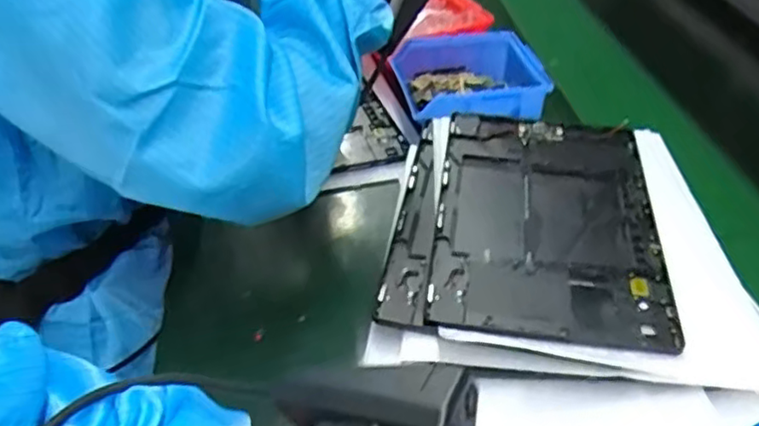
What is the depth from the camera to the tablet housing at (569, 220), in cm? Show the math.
Edge pixels: (425, 310), (677, 310)
Actual size parallel to the image plane ≈ 18.5 cm
Size in the image = 677 − 425 = 252 px
Focal length ≈ 650 px
Distance = focal length × actual size / size in the image = 650 × 18.5 / 252 = 47.7 cm
